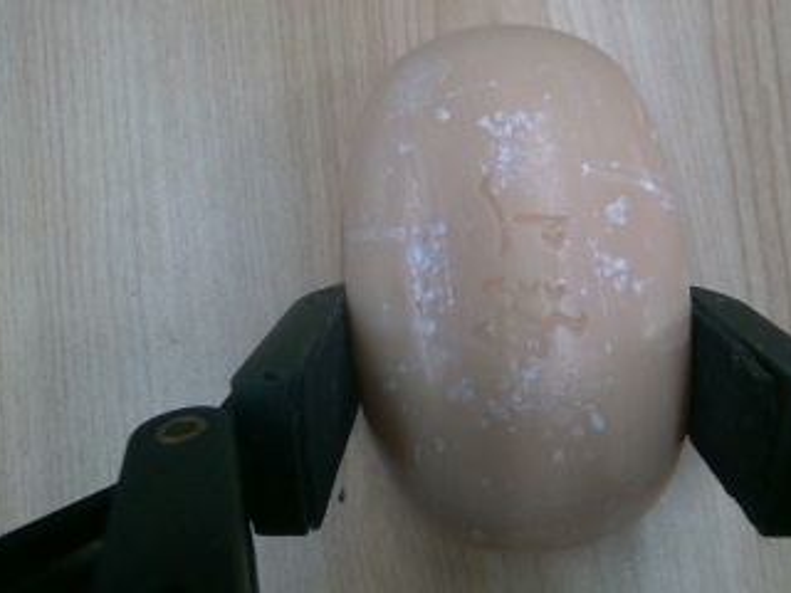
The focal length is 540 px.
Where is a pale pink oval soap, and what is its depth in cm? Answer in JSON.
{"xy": [517, 253], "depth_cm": 7.1}
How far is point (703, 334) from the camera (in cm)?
8.1
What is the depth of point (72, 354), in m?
0.107
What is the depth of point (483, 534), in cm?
7.6
